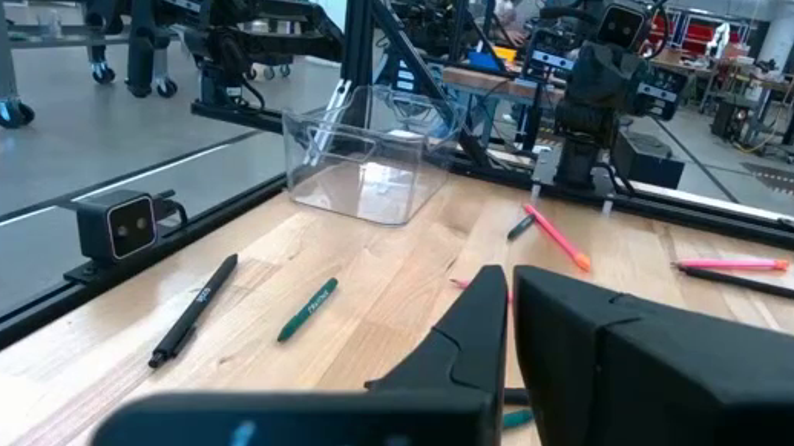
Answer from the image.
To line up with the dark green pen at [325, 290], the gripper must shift left.
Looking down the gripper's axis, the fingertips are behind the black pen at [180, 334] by 0.190 m.
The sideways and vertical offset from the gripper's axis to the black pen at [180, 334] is 0.205 m to the left and 0.141 m down.
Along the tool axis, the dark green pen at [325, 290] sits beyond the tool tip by 0.271 m.
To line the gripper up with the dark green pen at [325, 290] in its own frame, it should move 0.127 m to the left and 0.152 m down.
